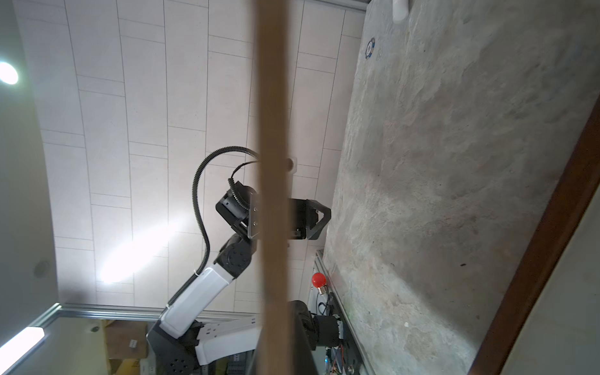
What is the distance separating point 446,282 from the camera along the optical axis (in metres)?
0.271

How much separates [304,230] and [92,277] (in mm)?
838

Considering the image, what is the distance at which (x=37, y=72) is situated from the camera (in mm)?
596

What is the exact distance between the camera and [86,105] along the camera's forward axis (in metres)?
0.628

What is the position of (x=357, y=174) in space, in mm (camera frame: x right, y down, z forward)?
(147, -28, 578)

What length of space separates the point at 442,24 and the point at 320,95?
0.424m

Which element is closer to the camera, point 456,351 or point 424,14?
point 456,351

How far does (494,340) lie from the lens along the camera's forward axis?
0.210 metres

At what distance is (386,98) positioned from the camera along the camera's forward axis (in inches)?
18.94

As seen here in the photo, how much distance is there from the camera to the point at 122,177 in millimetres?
675

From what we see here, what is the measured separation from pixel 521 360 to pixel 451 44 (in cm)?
34.8

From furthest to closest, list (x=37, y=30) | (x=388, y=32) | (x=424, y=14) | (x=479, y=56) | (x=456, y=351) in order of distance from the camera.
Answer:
(x=37, y=30), (x=388, y=32), (x=424, y=14), (x=479, y=56), (x=456, y=351)

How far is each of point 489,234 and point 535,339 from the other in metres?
0.086

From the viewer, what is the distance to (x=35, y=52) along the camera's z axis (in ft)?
1.931

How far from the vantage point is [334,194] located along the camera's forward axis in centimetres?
72.9

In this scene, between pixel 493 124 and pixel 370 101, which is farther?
pixel 370 101

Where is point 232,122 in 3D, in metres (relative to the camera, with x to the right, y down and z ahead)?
(-0.221, -0.192, 0.697)

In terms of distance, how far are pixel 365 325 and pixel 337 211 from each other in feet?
1.023

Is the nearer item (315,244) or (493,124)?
(493,124)

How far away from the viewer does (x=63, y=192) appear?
0.657 m

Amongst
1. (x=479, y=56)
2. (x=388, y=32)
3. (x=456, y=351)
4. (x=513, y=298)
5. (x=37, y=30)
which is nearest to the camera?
(x=513, y=298)

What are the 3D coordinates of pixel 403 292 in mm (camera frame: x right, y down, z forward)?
(163, 157, 345)

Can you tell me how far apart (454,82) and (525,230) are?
0.195 metres
